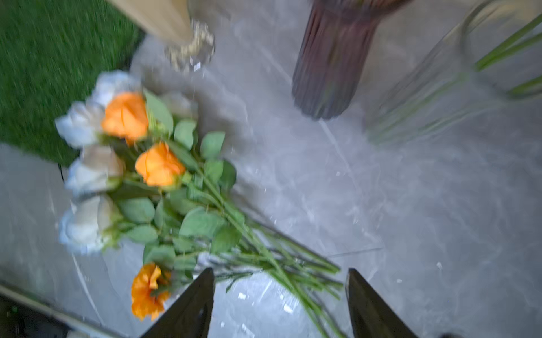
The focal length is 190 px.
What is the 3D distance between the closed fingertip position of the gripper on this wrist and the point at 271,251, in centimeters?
24.0

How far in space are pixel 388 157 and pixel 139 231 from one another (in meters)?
0.42

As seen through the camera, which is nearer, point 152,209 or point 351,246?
point 152,209

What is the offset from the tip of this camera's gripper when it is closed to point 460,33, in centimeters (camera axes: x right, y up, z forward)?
(13.6, 14.6, 4.6)

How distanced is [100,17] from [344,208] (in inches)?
22.26

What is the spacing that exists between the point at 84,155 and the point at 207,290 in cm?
29.0

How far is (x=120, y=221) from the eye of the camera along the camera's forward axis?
27.9 centimetres

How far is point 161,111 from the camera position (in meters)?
0.27

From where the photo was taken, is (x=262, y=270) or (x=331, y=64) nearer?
(x=331, y=64)

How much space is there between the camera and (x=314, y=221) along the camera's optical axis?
323mm

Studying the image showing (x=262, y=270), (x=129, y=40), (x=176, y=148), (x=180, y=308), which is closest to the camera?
(x=180, y=308)

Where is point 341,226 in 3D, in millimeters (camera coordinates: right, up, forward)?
(108, -89, 321)

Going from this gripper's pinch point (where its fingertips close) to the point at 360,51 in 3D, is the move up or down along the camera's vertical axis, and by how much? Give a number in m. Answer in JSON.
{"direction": "up", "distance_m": 0.157}

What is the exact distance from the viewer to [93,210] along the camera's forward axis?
25.0cm

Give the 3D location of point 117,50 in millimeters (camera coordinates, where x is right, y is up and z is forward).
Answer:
(-293, 204, 348)

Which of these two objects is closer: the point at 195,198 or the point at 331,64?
the point at 331,64

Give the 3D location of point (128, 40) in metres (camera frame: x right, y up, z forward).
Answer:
(-0.277, 0.225, 0.352)

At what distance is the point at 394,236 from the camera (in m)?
0.32

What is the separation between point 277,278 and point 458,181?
335 mm

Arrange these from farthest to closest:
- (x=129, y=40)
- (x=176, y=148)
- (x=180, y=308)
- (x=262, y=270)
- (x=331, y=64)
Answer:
(x=129, y=40) → (x=262, y=270) → (x=176, y=148) → (x=331, y=64) → (x=180, y=308)

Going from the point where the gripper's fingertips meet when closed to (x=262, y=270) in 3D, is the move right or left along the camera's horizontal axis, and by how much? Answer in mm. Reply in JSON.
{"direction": "left", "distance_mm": 24}

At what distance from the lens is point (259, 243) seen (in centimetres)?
30.6

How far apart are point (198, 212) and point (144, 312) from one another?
0.14 meters

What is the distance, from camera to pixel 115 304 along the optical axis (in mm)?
327

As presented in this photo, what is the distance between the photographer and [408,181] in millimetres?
320

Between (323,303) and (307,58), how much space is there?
342 millimetres

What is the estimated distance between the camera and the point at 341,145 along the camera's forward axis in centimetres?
33.1
